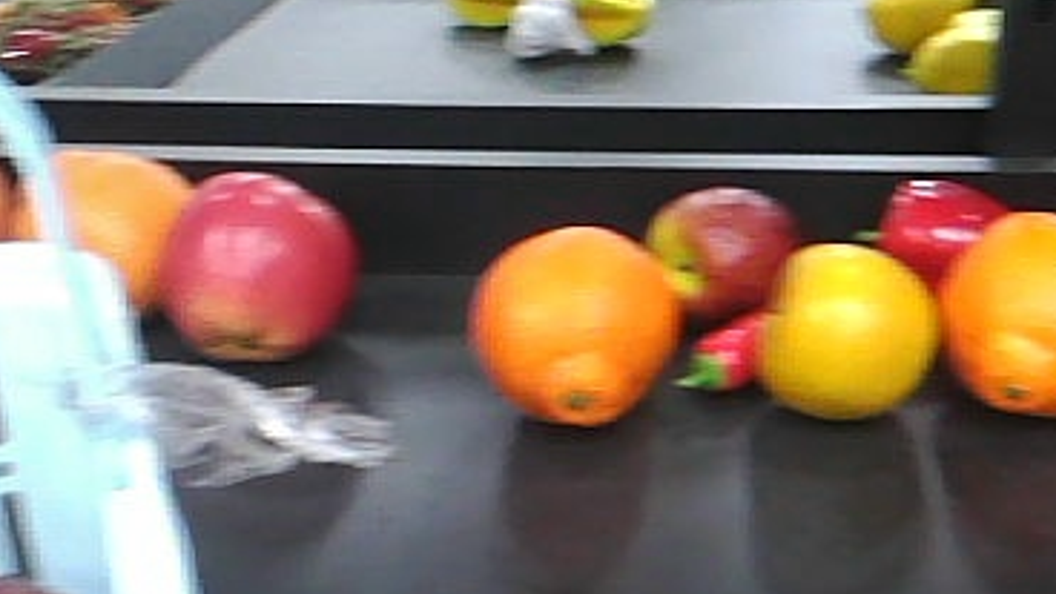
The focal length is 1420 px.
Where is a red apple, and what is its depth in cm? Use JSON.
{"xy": [256, 276], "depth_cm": 70.3}
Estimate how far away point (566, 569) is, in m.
0.583
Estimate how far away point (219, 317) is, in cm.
70.9
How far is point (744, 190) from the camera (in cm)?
79.6
